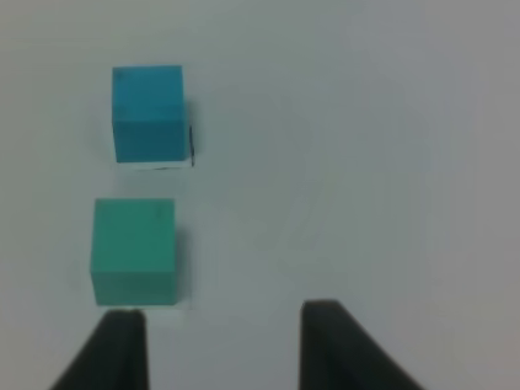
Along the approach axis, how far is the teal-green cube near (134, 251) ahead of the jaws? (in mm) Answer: 216 mm
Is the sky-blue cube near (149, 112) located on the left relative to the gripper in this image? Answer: yes
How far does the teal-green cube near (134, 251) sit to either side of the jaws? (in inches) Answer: left 0.9 in
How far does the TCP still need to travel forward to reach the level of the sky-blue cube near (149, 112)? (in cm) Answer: 28.8 cm
